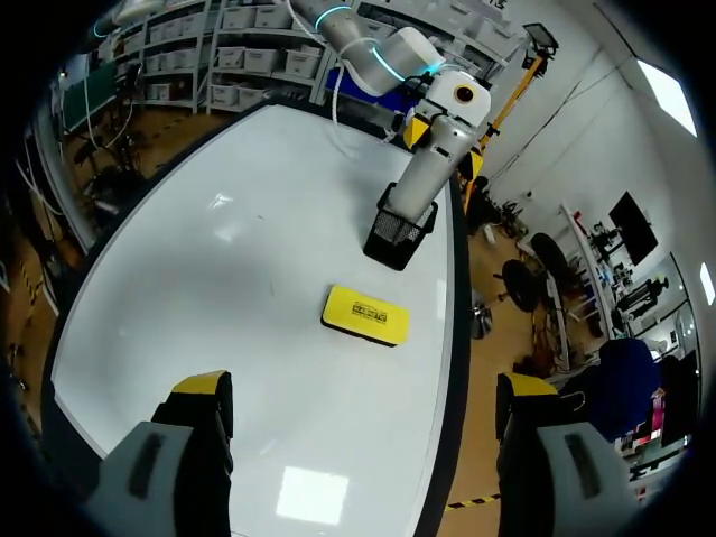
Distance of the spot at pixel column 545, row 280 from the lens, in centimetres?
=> 187.8
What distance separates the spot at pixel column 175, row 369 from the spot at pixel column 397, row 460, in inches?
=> 11.5
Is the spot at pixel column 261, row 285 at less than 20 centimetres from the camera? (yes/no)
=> no
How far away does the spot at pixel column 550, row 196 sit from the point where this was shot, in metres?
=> 2.066
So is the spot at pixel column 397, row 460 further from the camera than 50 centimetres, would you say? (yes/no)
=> no
